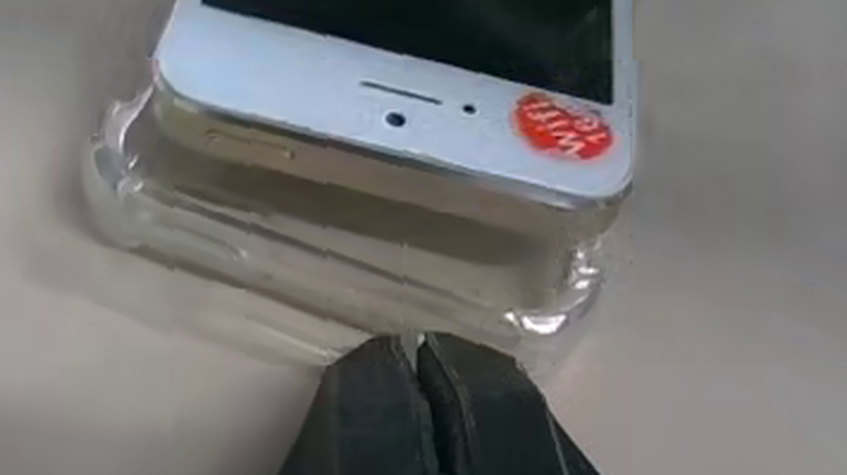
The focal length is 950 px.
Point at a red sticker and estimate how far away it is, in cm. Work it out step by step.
Pixel: (564, 127)
Endpoints: (513, 111), (607, 151)
Size in the image = √((607 - 513)² + (151 - 111)²) = 102 px
Real size ≈ 1.2 cm
Distance = focal length · real size / size in the image = 950 · 1.2 / 102 = 11.2 cm
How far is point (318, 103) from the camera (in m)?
0.10
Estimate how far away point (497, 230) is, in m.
0.11
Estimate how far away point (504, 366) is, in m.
0.09
